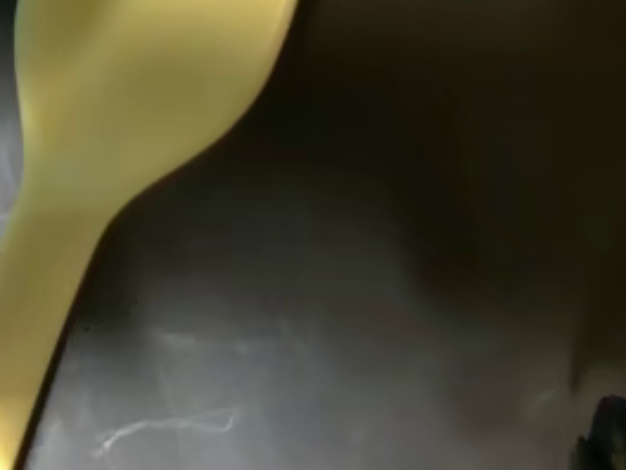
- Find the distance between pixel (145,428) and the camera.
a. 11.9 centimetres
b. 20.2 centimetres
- a. 11.9 centimetres
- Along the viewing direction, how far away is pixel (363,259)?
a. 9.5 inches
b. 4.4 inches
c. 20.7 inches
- b. 4.4 inches
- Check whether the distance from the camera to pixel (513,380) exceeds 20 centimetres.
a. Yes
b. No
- b. No
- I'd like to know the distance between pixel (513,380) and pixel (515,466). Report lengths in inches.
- 0.5 inches
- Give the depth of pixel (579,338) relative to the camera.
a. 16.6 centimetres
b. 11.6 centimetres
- b. 11.6 centimetres
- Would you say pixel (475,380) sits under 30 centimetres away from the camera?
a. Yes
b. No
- a. Yes
